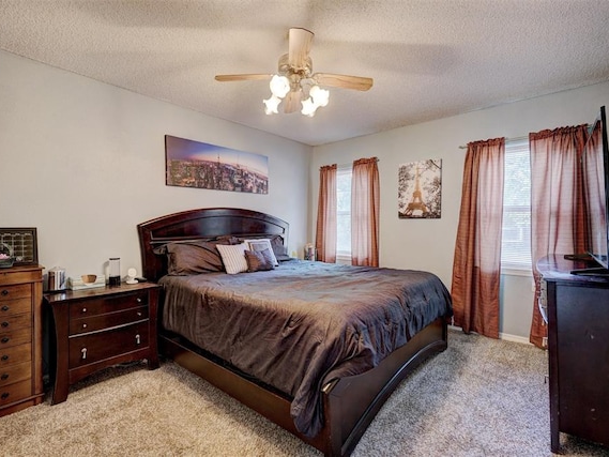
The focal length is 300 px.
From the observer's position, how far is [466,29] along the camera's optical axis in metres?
2.15

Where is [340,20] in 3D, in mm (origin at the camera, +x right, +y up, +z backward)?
(240, 1395, -2018)

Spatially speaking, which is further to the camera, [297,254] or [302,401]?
[297,254]

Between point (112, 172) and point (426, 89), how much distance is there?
326cm

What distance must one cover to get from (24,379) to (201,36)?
2783 millimetres

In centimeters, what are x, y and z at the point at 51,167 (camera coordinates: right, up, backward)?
(-220, 53, -251)

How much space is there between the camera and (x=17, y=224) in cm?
232

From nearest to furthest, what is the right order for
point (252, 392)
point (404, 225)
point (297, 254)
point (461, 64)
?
point (252, 392), point (461, 64), point (404, 225), point (297, 254)

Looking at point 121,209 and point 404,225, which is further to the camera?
point 404,225

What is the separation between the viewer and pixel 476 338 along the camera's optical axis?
11.4 feet

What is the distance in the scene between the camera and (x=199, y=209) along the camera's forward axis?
364 cm

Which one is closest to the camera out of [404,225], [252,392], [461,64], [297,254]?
[252,392]

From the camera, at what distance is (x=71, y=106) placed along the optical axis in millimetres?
2616

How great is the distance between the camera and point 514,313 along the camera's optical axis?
3.45 meters

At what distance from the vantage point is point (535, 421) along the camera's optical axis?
2034mm

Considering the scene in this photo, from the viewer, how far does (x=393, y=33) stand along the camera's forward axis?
2.17m

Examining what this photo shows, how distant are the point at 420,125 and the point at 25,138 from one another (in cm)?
430

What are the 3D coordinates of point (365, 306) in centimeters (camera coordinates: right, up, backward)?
(38, -50, -192)

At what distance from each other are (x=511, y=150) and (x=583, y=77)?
0.83 meters

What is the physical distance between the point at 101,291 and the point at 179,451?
4.67 ft

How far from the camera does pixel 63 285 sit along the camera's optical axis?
240 cm

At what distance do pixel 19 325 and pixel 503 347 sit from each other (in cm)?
433

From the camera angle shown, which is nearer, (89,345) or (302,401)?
(302,401)
